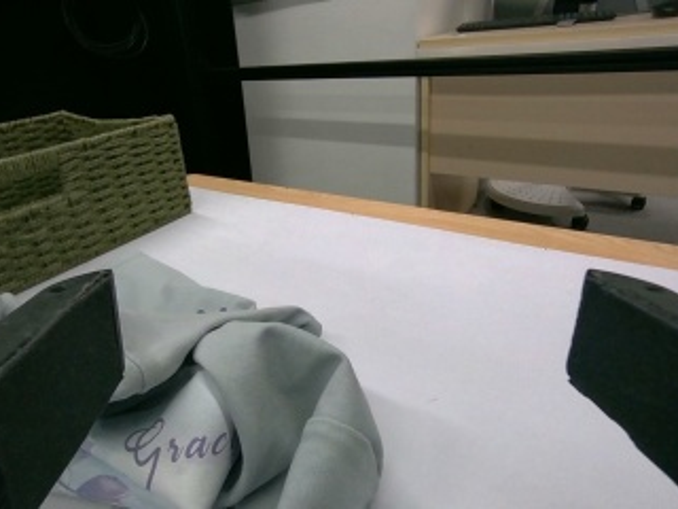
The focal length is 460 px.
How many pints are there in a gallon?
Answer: Eight pints
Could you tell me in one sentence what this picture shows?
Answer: A crumpled piece of grey-green fabric with purple lettering lies on a white-topped table beside a woven basket, with two dark gripper fingers in the foreground and a desk in the background.
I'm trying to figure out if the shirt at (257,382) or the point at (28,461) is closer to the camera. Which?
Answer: The point at (28,461).
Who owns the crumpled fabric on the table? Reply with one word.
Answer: Unknown
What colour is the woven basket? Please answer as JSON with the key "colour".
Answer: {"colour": "green"}
